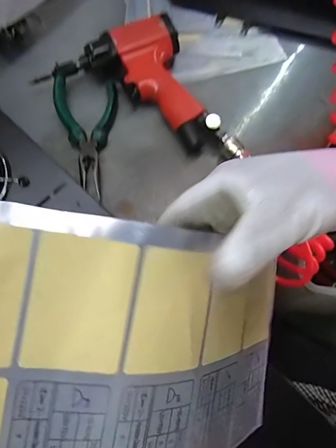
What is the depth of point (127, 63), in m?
0.360
